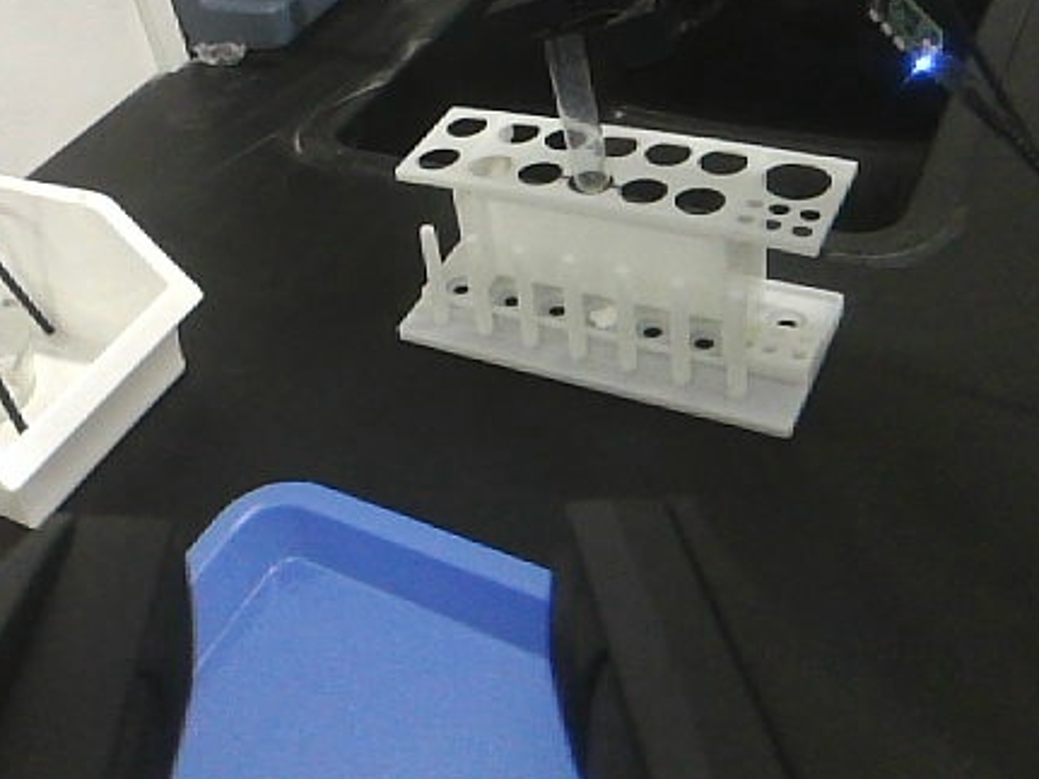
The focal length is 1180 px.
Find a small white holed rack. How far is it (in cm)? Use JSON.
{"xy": [632, 293], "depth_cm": 57.9}
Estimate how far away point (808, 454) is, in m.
0.559
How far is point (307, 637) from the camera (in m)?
0.528
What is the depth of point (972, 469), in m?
0.535
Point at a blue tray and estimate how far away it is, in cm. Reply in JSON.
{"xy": [377, 758], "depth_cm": 47.8}
